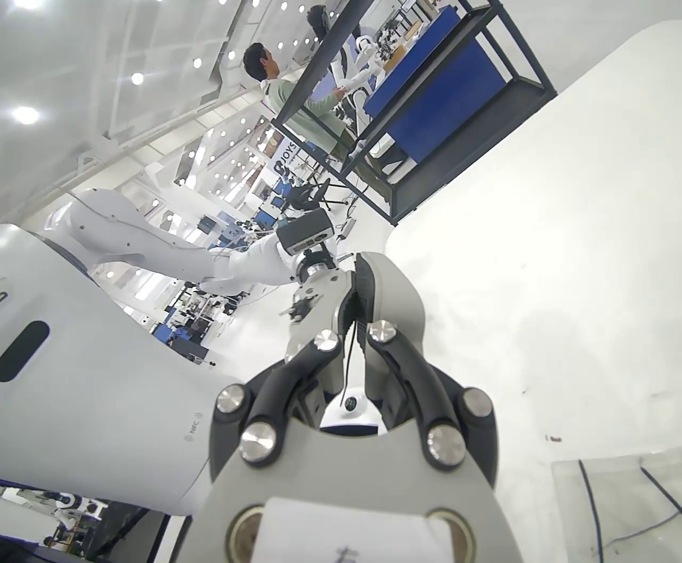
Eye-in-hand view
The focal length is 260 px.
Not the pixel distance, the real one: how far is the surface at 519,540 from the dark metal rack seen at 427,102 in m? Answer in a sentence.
The actual distance between the surface at 519,540 and the dark metal rack seen at 427,102 is close to 1.64 meters.

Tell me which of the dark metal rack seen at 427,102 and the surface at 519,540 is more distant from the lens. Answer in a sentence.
Of the dark metal rack seen at 427,102 and the surface at 519,540, the camera is farther from the dark metal rack seen at 427,102.

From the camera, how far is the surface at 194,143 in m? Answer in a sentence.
The surface at 194,143 lies at roughly 5.04 meters from the camera.

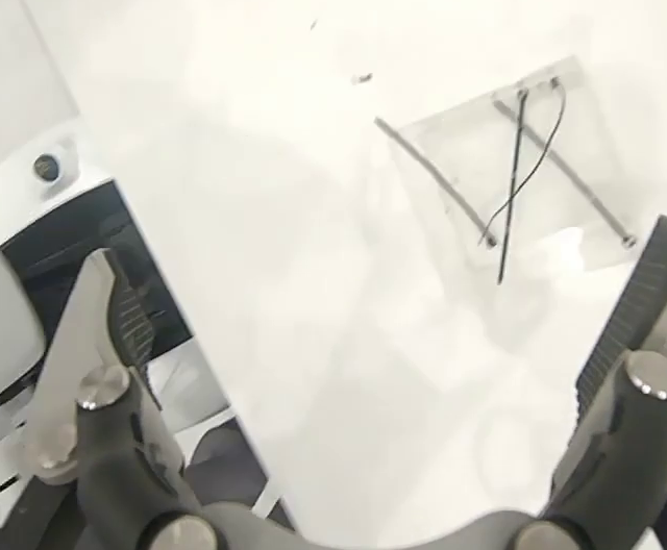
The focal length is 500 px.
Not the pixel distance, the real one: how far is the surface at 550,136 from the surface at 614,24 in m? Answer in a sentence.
The actual distance between the surface at 550,136 and the surface at 614,24 is close to 0.06 meters.

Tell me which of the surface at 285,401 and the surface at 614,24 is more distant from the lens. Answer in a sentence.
Of the surface at 285,401 and the surface at 614,24, the camera is farther from the surface at 285,401.

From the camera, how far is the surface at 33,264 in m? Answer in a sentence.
The surface at 33,264 lies at roughly 0.90 meters from the camera.

